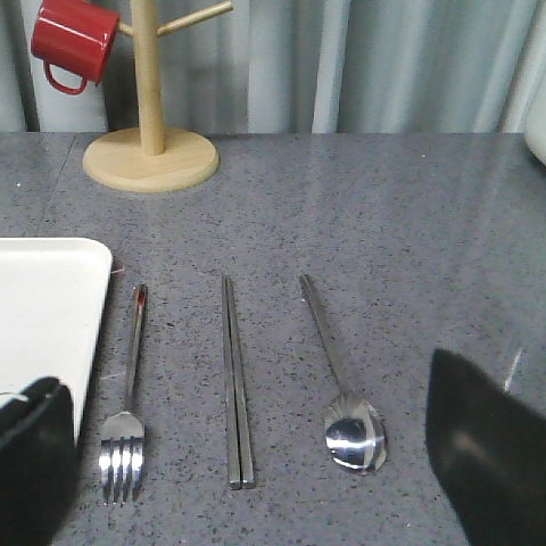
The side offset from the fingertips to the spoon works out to 6.3 cm right.
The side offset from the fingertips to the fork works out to 7.7 cm left.
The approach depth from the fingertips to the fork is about 17.9 cm.
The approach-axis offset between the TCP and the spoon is 18.7 cm.
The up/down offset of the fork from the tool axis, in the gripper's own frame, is 14.3 cm down.
